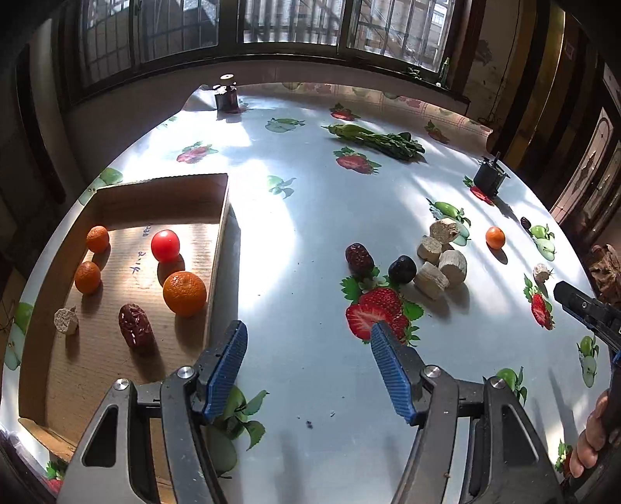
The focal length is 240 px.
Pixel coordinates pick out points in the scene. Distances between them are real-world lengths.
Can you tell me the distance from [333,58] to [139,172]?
110.4cm

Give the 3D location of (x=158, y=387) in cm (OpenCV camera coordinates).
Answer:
(-5.8, 4.8, 6.9)

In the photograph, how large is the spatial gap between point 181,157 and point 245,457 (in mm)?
412

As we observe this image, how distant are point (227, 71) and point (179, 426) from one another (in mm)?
1376

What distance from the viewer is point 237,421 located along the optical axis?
5.24 inches

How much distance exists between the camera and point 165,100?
950 millimetres

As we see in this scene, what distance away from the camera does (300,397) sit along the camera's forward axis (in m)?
0.149

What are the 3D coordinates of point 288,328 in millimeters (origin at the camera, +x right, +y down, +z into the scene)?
(-16, 53, 182)

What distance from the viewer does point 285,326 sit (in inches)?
7.20

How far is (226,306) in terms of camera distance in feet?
0.615

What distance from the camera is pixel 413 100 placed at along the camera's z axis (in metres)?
0.491

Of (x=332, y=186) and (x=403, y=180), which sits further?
(x=403, y=180)

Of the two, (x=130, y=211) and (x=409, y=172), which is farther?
(x=409, y=172)

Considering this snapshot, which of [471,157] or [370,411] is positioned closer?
[370,411]

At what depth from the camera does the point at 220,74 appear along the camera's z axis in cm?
89.0

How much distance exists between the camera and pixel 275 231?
243 mm
